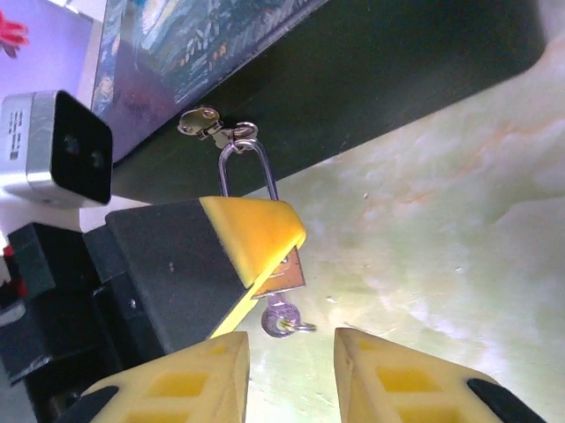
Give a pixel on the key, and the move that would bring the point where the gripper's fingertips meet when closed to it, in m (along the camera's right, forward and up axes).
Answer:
(284, 318), offset (-0.002, 0.048, -0.007)

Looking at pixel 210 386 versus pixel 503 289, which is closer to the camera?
pixel 210 386

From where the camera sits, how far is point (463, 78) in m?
0.136

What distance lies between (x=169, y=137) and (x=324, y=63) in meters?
0.079

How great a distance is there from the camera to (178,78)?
0.499 feet

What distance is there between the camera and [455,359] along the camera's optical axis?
0.132 metres

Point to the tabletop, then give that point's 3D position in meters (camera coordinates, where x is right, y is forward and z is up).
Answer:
(459, 219), at (0.072, 0.142, -0.003)

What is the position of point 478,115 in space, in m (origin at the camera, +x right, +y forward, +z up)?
(0.082, 0.145, 0.041)

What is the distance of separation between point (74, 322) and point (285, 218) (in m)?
0.079

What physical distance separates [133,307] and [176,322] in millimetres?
18

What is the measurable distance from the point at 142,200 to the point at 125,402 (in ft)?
0.617

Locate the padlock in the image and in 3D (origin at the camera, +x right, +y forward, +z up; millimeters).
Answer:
[284,269], at (0, 136, -23)

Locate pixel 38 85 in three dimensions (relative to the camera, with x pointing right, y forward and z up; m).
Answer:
(-0.478, 0.659, 0.247)

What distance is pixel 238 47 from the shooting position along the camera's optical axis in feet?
0.405

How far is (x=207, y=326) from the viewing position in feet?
0.357

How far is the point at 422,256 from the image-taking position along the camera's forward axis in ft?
0.490

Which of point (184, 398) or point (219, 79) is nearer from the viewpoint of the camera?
point (184, 398)

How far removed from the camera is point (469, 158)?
144 millimetres

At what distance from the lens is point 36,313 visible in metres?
0.097

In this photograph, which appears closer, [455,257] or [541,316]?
[541,316]
